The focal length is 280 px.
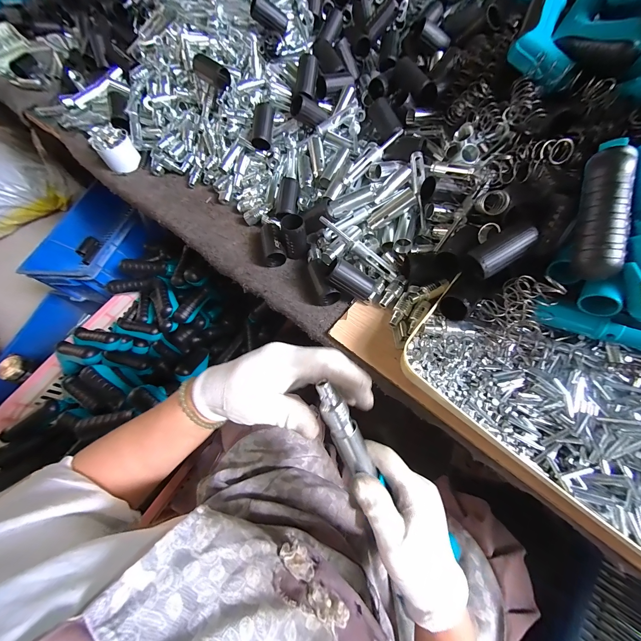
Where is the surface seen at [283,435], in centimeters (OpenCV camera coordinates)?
(-6.2, 19.3, 46.1)

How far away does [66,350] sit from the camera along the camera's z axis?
600 millimetres

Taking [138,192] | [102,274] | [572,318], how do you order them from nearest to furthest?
[572,318], [138,192], [102,274]

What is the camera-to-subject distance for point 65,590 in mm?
157

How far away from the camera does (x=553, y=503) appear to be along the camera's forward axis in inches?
10.82

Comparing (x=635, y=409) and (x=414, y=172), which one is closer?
(x=635, y=409)

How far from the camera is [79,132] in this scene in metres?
0.62

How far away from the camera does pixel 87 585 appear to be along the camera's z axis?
164mm

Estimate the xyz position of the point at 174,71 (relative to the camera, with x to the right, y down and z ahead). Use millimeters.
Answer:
(-273, -467, 516)

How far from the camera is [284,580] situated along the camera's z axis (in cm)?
21.7

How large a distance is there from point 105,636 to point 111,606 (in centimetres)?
1.4

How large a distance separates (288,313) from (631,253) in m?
0.36

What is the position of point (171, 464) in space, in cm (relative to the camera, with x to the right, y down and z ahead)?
(-16.3, 15.7, 30.1)

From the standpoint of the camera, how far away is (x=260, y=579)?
20.8 centimetres

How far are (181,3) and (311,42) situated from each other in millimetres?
260

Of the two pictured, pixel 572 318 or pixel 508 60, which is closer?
pixel 572 318

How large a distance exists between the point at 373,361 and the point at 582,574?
424 mm

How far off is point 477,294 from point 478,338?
0.05 meters

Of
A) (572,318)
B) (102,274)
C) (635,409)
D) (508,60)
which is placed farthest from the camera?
(102,274)

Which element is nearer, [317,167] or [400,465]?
[400,465]

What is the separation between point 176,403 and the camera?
26.5cm

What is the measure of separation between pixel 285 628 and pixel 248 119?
63.8 centimetres

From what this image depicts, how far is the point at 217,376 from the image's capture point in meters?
0.25
